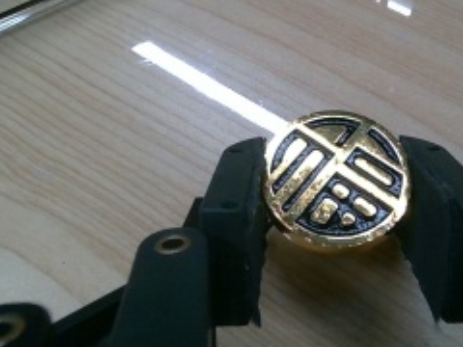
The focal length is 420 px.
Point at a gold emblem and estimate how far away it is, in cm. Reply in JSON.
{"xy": [336, 174], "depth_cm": 8.4}
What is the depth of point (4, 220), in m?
0.116
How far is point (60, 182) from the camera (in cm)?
12.2
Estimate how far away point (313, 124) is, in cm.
8.9
